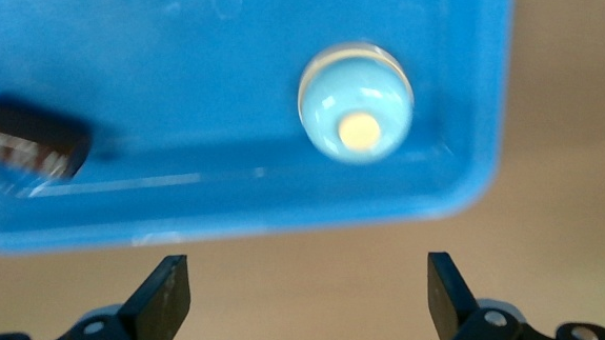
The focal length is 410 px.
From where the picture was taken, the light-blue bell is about 7.9 inches away.
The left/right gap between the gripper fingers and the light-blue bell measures 0.8 inches to the right.
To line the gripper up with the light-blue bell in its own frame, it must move 2.4 inches up.
